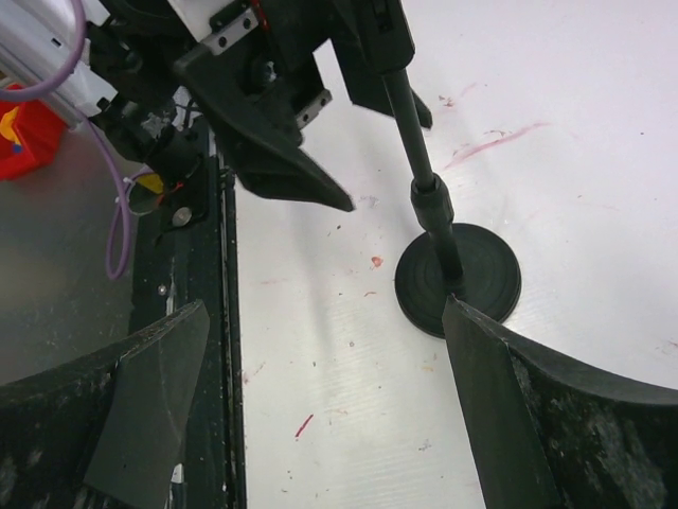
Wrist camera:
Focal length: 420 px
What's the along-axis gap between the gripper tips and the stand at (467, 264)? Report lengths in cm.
Roughly 14.9 cm.
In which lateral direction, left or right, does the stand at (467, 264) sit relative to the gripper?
Right.
